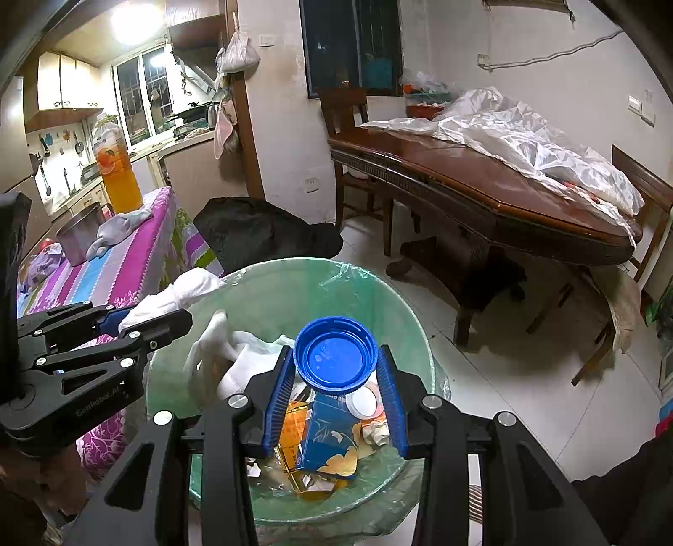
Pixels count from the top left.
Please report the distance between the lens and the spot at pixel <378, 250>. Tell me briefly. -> 5 ft.
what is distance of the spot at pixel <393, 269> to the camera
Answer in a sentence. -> Its depth is about 4 ft.
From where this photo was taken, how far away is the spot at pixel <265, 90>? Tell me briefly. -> Maybe 4 ft.
